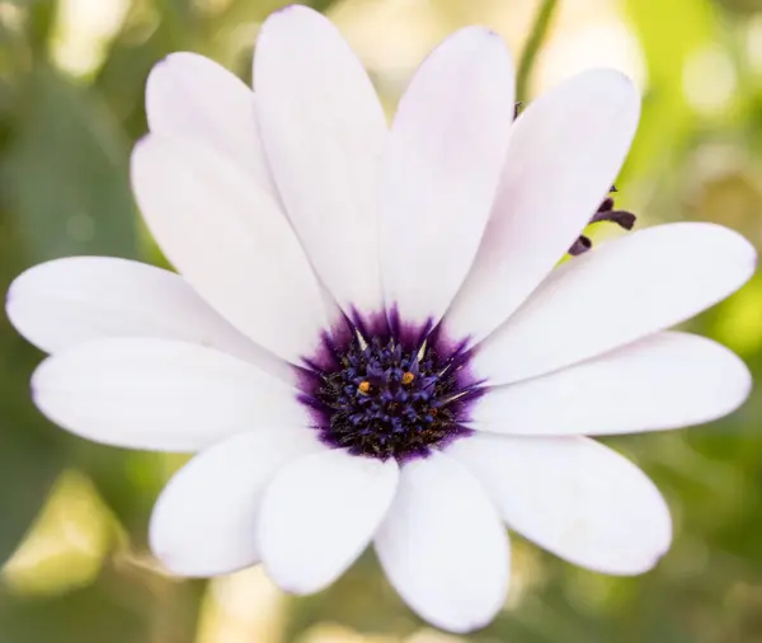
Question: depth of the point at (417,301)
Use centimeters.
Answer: About 13.6 centimeters.

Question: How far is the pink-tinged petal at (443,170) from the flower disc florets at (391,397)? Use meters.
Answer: About 0.023 meters.

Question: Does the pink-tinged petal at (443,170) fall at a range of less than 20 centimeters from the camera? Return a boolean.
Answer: True

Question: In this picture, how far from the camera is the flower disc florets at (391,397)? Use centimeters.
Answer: About 14.0 centimeters.

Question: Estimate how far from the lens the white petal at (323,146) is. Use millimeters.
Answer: About 126 millimeters.

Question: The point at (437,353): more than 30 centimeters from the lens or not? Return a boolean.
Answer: False

